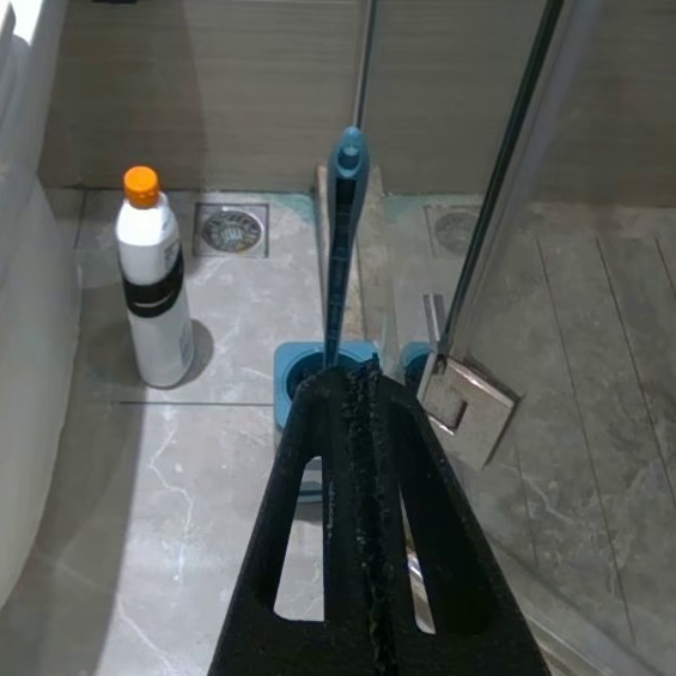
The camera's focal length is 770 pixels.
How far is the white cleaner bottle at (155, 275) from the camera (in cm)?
71.9
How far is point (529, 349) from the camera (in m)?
0.453
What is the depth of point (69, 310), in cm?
88.1
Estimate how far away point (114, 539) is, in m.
0.755
